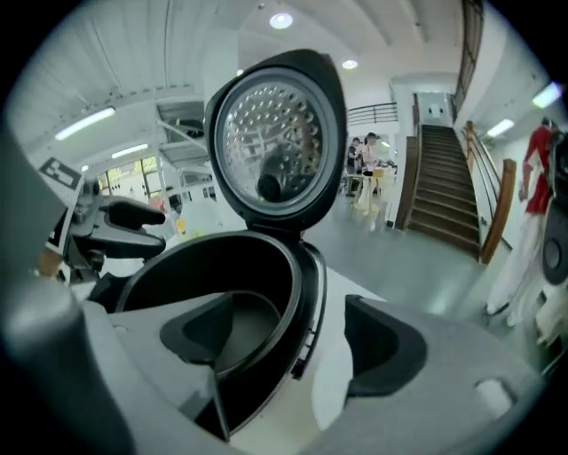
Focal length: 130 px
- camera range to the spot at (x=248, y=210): 26 cm
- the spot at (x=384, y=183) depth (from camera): 174 cm
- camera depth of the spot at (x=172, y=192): 100 cm
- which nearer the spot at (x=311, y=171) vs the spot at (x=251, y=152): the spot at (x=311, y=171)
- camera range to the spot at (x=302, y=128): 15 cm
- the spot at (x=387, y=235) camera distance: 160 cm
